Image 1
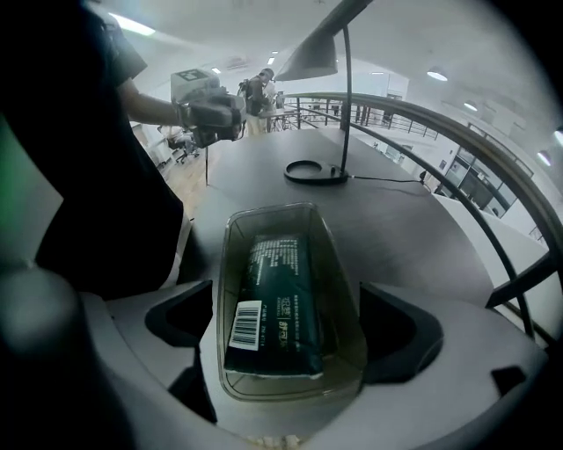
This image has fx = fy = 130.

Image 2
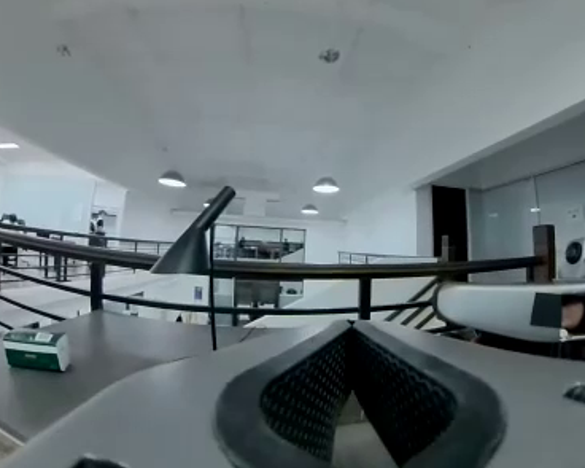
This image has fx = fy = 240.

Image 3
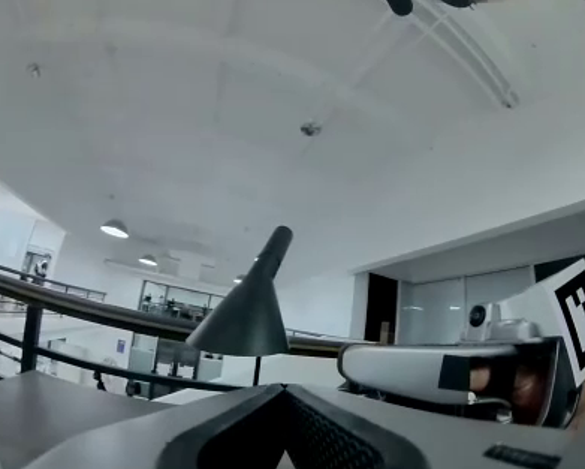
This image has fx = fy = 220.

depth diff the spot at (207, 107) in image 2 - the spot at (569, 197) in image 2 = 212.9 centimeters
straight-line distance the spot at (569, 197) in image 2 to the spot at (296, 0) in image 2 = 465.9 centimeters
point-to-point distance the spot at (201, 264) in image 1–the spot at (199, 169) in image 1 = 298.0 centimeters
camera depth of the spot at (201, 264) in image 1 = 24.7 centimeters
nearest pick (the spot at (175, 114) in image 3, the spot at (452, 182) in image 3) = the spot at (452, 182) in image 3
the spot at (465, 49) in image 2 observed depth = 193.4 centimeters
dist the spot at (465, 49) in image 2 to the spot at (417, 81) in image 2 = 95.8 centimeters
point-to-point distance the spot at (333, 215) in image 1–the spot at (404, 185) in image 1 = 34.1 centimeters
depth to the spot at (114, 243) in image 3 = 554.6 centimeters
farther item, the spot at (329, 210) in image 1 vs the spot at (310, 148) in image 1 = the spot at (310, 148) in image 1
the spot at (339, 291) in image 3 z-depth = 445.5 centimeters
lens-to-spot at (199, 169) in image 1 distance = 244.2 centimeters
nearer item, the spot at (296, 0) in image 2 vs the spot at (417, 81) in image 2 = the spot at (296, 0) in image 2
